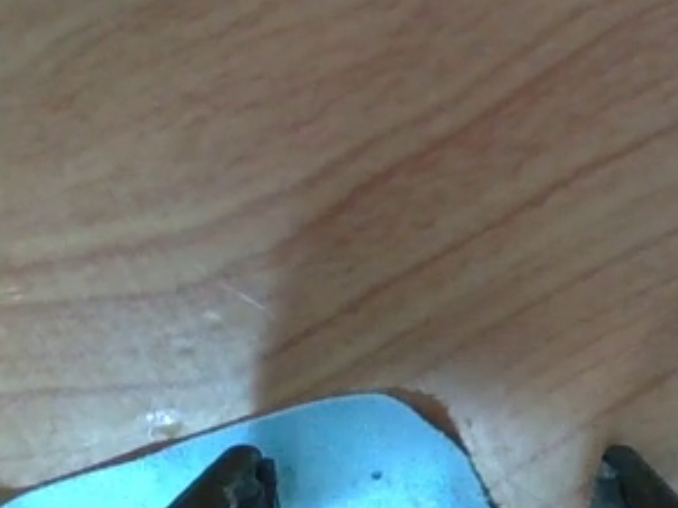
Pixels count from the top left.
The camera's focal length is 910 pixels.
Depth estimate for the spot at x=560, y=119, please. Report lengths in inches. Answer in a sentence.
From the viewpoint of this photo, the spot at x=560, y=119 is 3.2 inches away.

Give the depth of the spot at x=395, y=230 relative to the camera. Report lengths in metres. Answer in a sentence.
The camera is separated from the spot at x=395, y=230 by 0.089 metres.

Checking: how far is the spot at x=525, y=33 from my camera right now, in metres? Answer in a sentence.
The depth of the spot at x=525, y=33 is 0.079 metres.

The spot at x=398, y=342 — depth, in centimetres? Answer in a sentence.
From the lens, the spot at x=398, y=342 is about 9.4 centimetres away.

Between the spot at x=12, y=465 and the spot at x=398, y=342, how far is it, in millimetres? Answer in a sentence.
A straight line from the spot at x=398, y=342 to the spot at x=12, y=465 would be 47 millimetres long.

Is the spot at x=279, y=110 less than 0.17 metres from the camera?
yes

